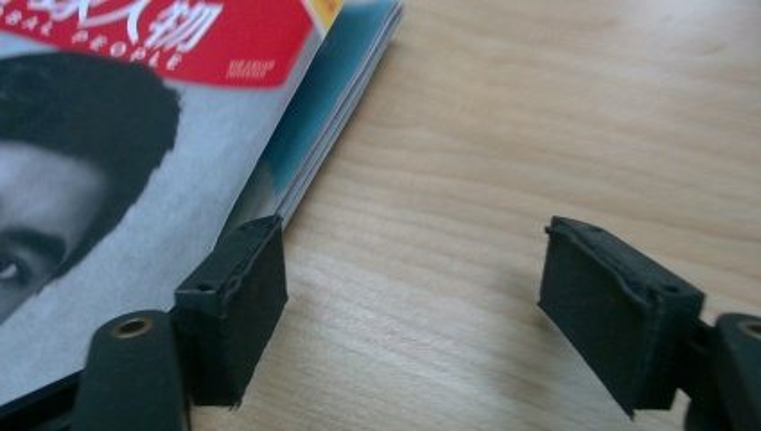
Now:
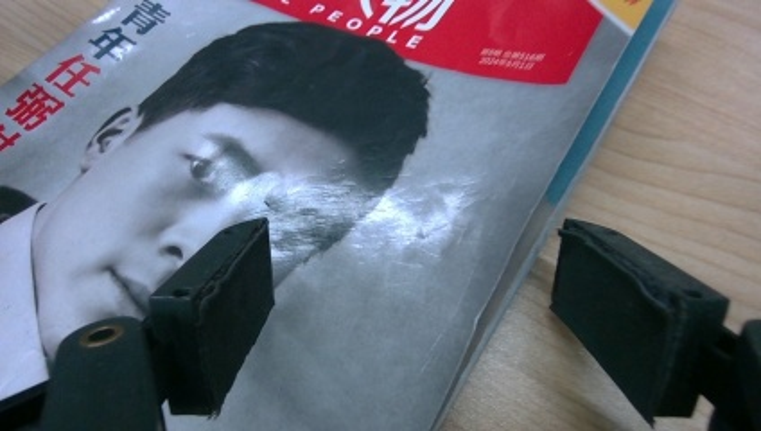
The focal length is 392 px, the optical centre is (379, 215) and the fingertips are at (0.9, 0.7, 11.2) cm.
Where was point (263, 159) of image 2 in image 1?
[3, 193]
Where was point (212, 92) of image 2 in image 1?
out of view
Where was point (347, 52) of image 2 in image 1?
[106, 79]
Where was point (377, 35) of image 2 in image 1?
[140, 58]
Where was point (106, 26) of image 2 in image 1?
out of view
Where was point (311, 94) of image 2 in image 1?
[64, 122]
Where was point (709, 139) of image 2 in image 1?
[438, 123]
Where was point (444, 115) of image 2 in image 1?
[191, 127]
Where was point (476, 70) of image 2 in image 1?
[223, 83]
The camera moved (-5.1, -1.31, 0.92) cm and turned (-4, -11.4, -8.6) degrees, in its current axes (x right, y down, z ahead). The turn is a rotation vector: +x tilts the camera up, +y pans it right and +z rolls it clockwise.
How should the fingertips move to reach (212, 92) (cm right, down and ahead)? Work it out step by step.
In image 1: out of view, so can't triangulate
Estimated depth ≈ 14.6 cm
Right of the camera = (x - centre x) * depth / focal length = (212 - 379) * 14.6 / 392 = -6.2 cm
Down from the camera = (y - centre y) * depth / focal length = (92 - 215) * 14.6 / 392 = -4.6 cm
Offset = (right, down, depth) - fingertips = (-6.2, -4.6, 14.6) - (0.9, 0.7, 11.2) = (-7.1, -5.3, 3.4) cm
Between the fingers? no
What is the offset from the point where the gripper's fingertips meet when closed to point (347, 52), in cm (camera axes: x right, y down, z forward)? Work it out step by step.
In image 1: (106, 79)
Lens distortion: small
With the camera's turn undone = (106, 79) rotated by (4, 11.4, 8.6) degrees = (225, 32)
Parallax in x = 225 - 347 = -122 px
Pixels from centre = 225 - 379 = -154 px
Depth = (focal length * move right - pixels from centre * move ahead) / parallax = (392 * (-5.1) - (-154) * 0.92) / (-122) = (-1999.2 - (-141.68)) / (-122) = -1857.52 / (-122) = 15.2 cm
Right of the camera = (x - centre x) * depth / focal length = (347 - 379) * 15.2 / 392 = -1.2 cm
Down from the camera = (y - centre y) * depth / focal length = (52 - 215) * 15.2 / 392 = -6.3 cm
Offset = (right, down, depth) - fingertips = (-1.2, -6.3, 15.2) - (0.9, 0.7, 11.2) = (-2.1, -7.0, 4.0) cm
Between the fingers? no
